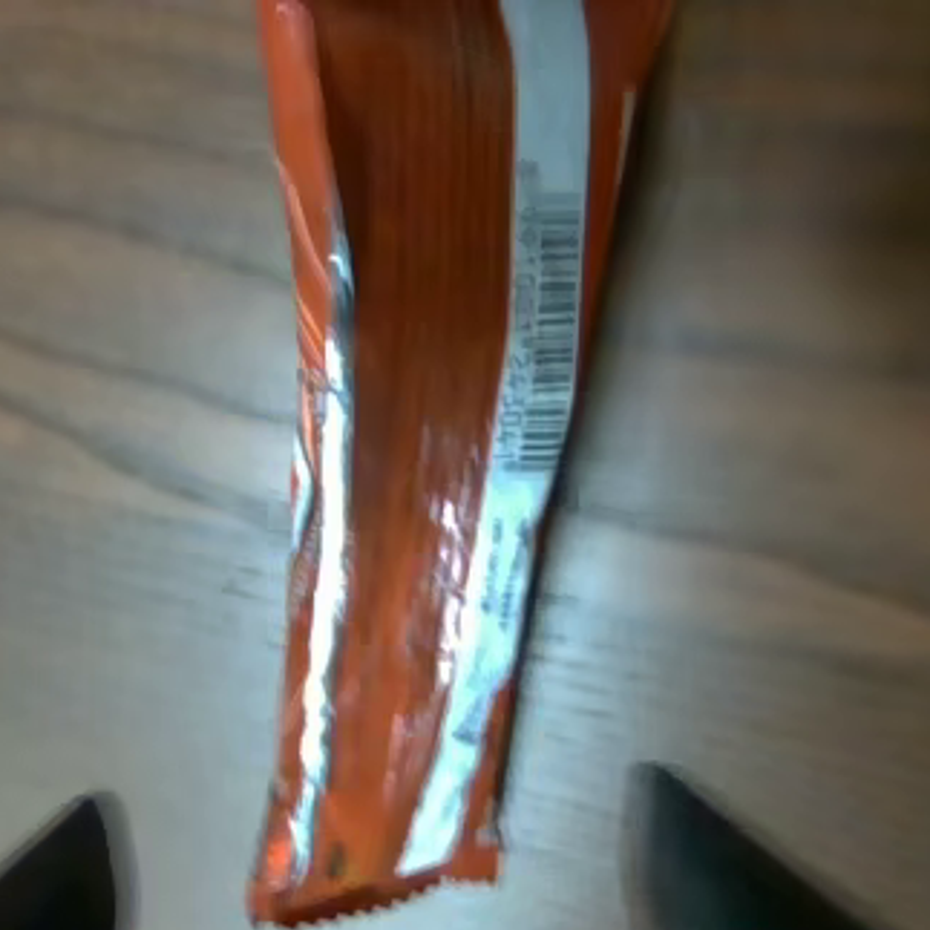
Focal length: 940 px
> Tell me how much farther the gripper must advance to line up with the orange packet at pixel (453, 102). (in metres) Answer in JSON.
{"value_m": 0.034}
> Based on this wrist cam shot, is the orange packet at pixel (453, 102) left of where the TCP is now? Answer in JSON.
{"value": false}
